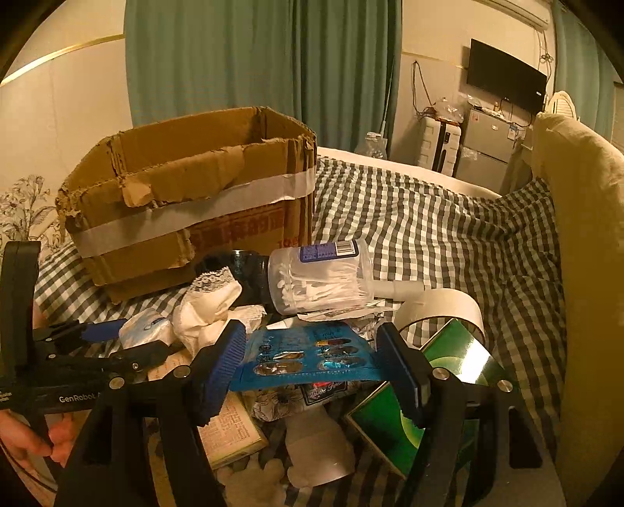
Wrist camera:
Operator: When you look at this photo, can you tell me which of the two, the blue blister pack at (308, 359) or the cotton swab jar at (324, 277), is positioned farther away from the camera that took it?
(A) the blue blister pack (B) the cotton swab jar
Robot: B
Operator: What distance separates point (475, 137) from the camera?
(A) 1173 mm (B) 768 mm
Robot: A
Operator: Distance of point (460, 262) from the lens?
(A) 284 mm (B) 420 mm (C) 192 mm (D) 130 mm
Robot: A
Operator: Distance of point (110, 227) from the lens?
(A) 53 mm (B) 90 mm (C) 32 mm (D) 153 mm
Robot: D
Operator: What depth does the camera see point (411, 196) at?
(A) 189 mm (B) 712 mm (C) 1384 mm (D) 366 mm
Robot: D
